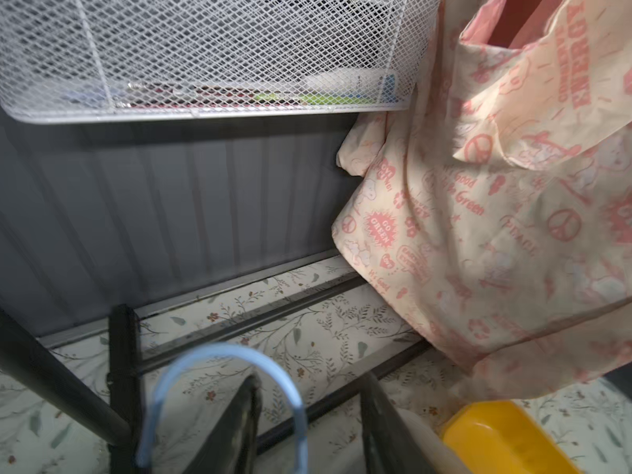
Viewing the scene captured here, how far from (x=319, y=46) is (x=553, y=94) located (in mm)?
219

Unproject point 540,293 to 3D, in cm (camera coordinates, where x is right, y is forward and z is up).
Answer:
(24.7, 30.1, -5.8)

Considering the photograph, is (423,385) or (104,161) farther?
(423,385)

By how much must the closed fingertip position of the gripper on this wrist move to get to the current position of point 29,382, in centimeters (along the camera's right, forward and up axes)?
(-20.0, 8.6, -4.6)

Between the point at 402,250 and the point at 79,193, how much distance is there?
0.495 meters

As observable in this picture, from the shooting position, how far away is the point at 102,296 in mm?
439

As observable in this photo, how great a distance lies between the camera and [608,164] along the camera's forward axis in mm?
252

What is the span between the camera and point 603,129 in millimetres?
221

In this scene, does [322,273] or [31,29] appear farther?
[322,273]

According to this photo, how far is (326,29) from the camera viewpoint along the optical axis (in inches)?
11.02

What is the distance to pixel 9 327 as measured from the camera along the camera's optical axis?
160mm

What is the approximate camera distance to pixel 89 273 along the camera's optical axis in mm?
403

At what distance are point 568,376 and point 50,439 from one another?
599mm

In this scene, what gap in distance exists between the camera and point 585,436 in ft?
1.411

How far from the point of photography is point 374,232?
0.475 meters

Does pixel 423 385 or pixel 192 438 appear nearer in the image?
pixel 192 438

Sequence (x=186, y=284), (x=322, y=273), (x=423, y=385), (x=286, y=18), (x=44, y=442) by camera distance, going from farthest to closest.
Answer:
(x=322, y=273), (x=186, y=284), (x=423, y=385), (x=44, y=442), (x=286, y=18)

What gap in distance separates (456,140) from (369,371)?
328mm

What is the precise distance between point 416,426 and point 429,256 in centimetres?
24.0

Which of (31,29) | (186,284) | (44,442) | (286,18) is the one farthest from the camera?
(186,284)

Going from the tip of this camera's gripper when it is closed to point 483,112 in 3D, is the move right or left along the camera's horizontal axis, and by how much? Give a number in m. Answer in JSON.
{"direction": "right", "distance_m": 0.147}

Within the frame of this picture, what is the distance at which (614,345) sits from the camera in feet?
0.800

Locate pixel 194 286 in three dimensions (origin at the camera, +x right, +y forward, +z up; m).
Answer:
(-0.248, 0.530, -0.095)

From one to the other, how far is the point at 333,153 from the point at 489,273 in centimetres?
30.9

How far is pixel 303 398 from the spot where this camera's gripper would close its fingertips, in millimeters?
360

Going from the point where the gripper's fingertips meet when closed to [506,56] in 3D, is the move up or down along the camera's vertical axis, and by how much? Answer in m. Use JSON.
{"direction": "up", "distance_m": 0.154}

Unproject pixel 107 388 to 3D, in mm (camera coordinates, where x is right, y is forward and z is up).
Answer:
(-303, 373, -204)
